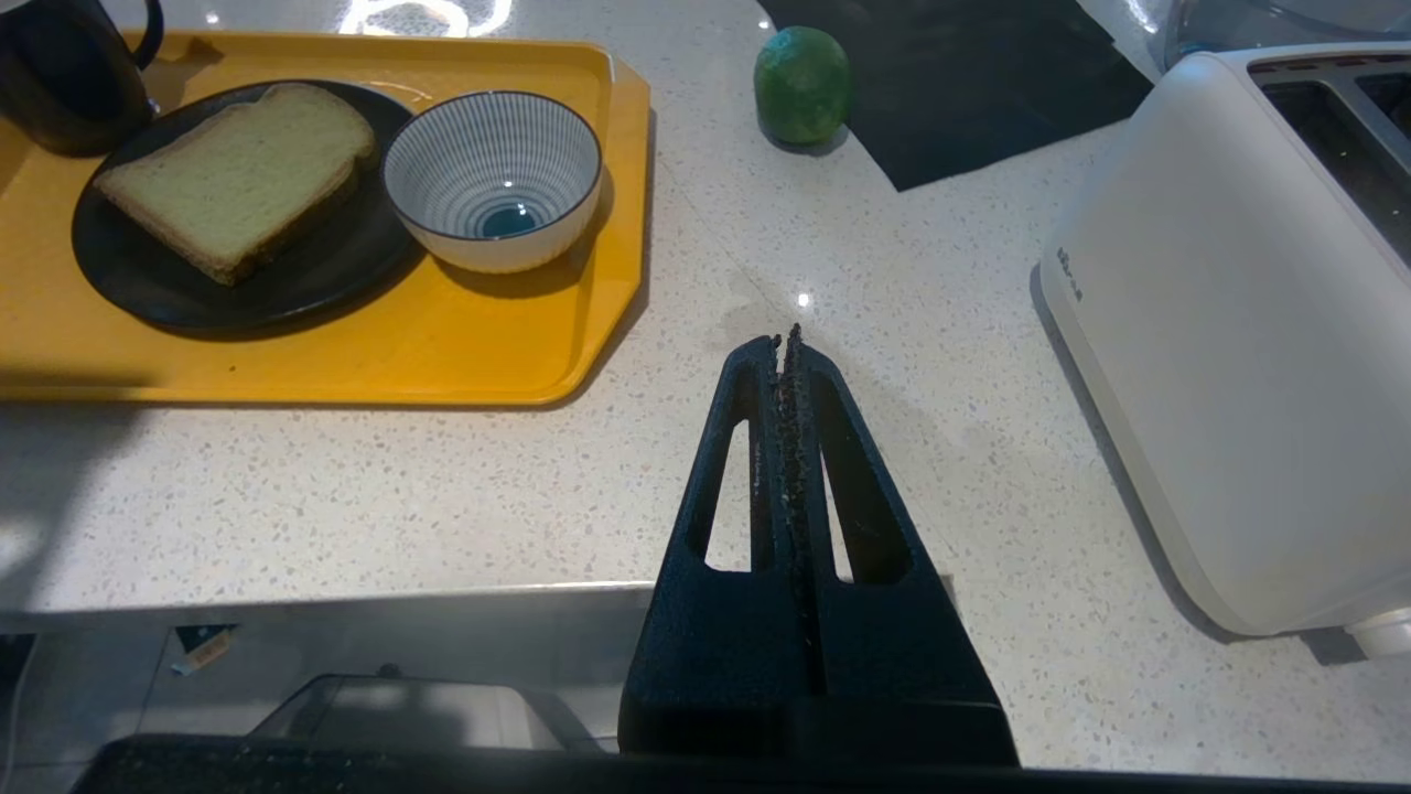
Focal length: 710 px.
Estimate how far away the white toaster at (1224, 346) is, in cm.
29.9
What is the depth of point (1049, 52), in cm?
54.7
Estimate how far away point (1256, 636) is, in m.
0.332
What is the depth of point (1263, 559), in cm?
27.8
